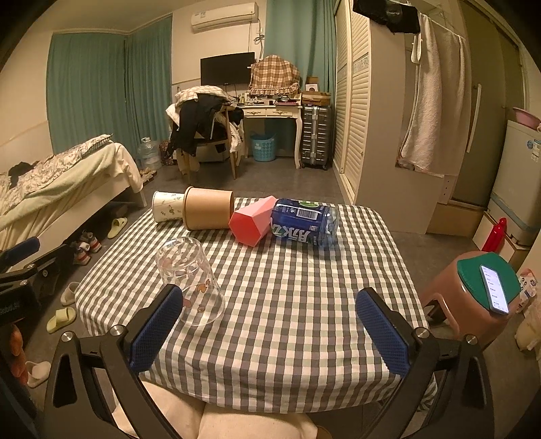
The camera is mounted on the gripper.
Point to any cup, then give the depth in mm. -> (190, 280), 206 mm
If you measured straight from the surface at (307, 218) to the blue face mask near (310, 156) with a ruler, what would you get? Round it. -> I can't spot any blue face mask.
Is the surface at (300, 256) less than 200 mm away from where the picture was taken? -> No
